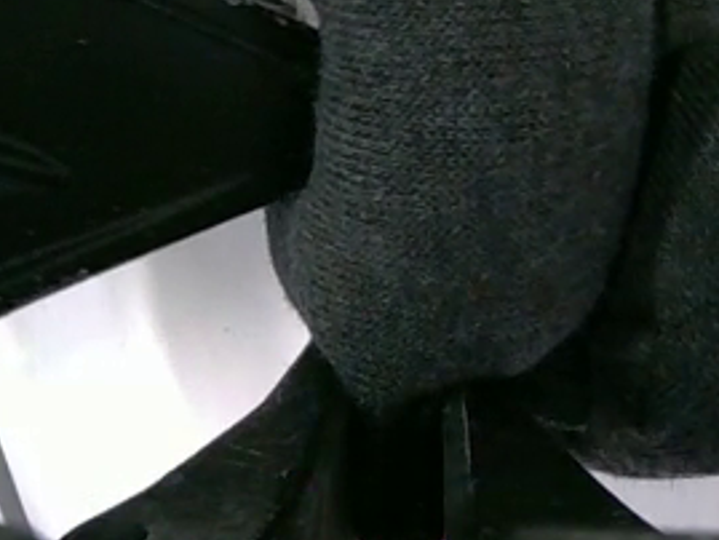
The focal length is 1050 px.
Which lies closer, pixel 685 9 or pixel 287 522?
pixel 287 522

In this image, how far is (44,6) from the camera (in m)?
0.096

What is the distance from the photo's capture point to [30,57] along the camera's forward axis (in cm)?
9.7

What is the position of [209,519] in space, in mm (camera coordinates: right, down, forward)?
(-11, 18, 80)

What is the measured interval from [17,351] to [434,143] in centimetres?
21.6

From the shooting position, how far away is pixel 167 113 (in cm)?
10.4

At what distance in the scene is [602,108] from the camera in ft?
0.342

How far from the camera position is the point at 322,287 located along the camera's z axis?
116 mm

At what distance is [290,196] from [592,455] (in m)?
0.051

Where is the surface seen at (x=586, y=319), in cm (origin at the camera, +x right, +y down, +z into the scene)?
(2.7, 0.6, 12.2)

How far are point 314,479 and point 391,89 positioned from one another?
3.8cm

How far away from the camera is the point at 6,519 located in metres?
0.365

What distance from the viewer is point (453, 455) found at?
94 millimetres

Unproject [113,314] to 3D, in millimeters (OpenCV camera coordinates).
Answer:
(-55, 10, 243)

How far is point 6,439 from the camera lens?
0.335 m

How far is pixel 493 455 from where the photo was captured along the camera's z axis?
93 mm

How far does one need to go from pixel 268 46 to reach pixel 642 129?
0.131ft

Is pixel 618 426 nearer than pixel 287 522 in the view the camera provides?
No

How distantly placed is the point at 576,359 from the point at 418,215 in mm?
31

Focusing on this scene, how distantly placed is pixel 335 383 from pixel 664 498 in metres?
0.065
